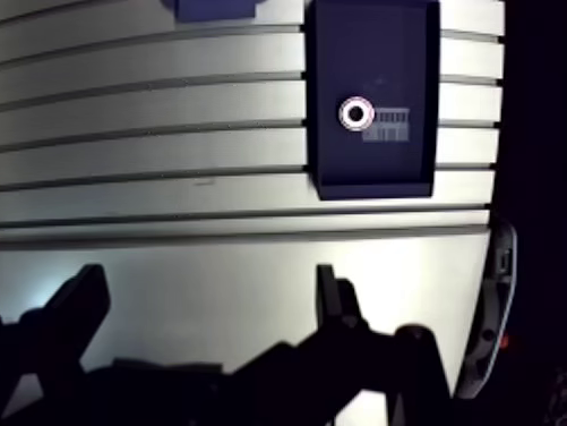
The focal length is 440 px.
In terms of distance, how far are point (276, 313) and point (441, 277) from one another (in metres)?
0.209

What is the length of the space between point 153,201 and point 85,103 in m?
0.135

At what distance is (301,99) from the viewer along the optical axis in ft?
1.436

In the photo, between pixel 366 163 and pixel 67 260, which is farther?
pixel 67 260

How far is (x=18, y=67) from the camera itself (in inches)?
16.12

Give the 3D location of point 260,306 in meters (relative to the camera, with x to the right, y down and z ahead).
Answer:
(-0.027, 0.113, 0.517)

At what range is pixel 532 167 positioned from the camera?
4.721ft

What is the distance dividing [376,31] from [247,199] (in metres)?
0.227

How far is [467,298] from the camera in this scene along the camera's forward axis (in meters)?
0.520

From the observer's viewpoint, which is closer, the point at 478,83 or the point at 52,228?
the point at 478,83

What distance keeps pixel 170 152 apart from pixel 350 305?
358mm

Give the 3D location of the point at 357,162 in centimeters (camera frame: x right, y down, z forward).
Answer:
(7.8, -5.4, 45.6)

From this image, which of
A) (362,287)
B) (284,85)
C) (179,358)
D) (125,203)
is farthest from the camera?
(179,358)

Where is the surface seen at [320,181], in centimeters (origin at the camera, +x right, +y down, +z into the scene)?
(3.8, -3.1, 43.9)

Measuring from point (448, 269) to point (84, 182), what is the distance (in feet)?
1.472

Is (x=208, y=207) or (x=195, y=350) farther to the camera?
(x=195, y=350)

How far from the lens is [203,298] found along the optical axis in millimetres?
510

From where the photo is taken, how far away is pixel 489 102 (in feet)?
1.443

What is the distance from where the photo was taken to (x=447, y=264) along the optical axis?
50.2cm

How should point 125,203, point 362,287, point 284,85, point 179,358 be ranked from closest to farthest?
point 284,85 < point 125,203 < point 362,287 < point 179,358

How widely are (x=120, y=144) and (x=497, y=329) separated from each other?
20.67 inches

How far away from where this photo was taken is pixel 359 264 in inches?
19.60

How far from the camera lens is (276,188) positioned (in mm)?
472
